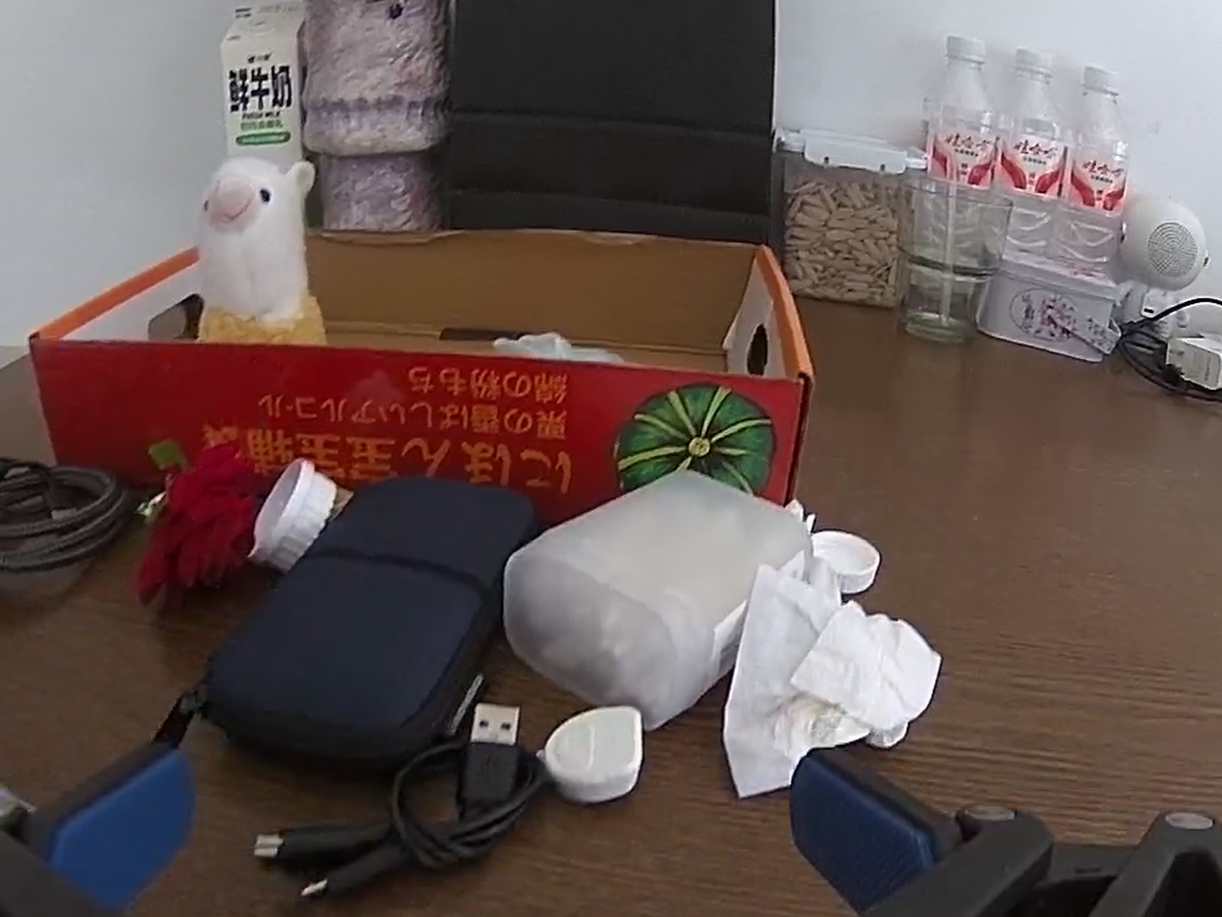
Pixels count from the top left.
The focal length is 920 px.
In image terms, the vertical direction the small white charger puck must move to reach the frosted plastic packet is up.
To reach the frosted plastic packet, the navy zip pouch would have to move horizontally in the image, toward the right.
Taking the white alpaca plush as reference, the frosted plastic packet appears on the right side in the photo.
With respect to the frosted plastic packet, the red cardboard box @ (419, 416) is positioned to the left in the frame.
